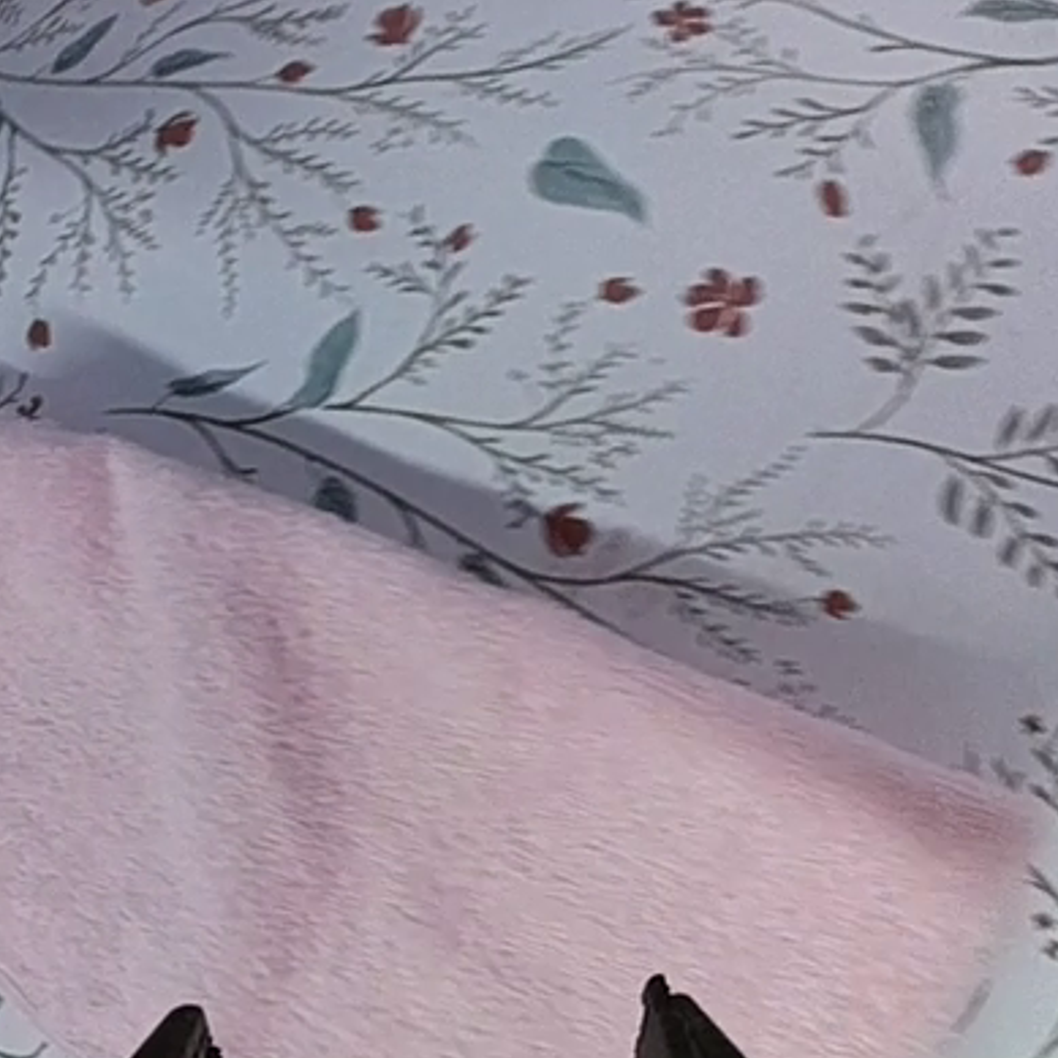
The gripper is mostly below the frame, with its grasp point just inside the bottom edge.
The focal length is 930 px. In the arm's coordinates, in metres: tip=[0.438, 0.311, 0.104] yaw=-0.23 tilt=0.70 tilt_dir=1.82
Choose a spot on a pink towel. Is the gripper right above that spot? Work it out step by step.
Pink towel: pixel (191, 746)
Where the gripper would land: (578, 914)
Offset right in the picture ≈ -0.088 m
Offset up in the picture ≈ 0.033 m
Picture right, in the arm's axes = (cos(yaw), sin(yaw)) = (cos(-0.23), sin(-0.23)) = (0.974, -0.228)
Picture up, in the arm's axes = (-sin(yaw), cos(yaw)) = (0.228, 0.974)
Move = offset right × picture right + offset up × picture up = -0.088 × (0.974, -0.228) + 0.033 × (0.228, 0.974) = (-0.078, 0.052) m
New position = tip + move = (0.438, 0.311) + (-0.078, 0.052) = (0.360, 0.363) m
Length of the move = √((-0.078)² + 0.052²) = 0.094 m
Lined up (within 0.02 m)? 0.094 ≥ 0.02, so no
